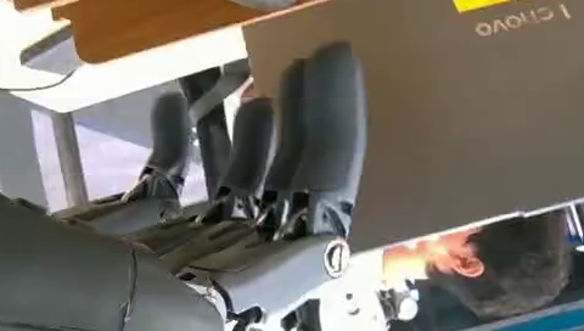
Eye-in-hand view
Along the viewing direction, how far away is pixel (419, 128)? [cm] 30.7 centimeters
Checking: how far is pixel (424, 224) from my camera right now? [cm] 28.6 centimeters
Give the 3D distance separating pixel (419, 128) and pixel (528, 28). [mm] 98 millimeters
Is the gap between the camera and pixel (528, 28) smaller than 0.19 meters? no
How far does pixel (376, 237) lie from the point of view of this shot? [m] 0.286 meters
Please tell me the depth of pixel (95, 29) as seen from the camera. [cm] 22.3 centimeters
